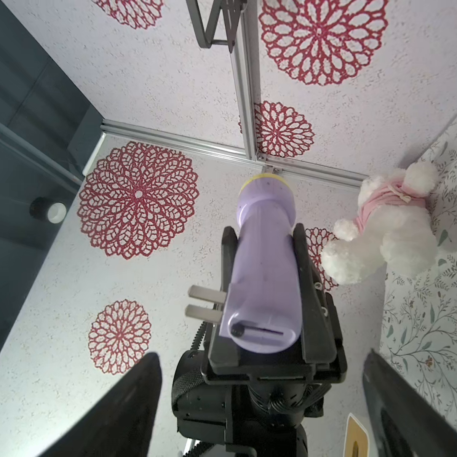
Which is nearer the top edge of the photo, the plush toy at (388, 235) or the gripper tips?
The plush toy at (388, 235)
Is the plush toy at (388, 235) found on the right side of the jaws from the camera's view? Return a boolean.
True
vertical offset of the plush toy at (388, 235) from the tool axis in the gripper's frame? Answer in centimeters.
9.7 centimeters down
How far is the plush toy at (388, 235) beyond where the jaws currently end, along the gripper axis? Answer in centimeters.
27.4 centimeters
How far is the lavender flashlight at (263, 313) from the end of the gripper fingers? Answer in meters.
0.020 meters
